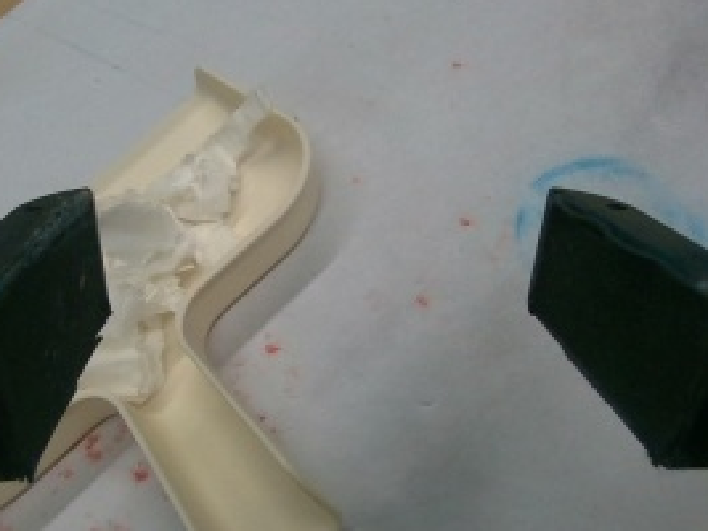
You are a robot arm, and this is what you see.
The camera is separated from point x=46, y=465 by 6 in.
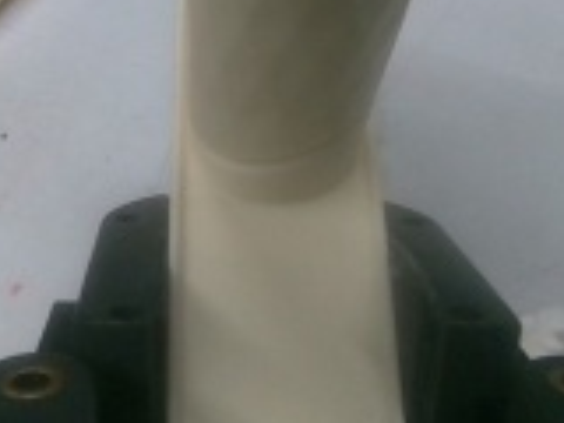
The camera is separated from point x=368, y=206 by 4 in.
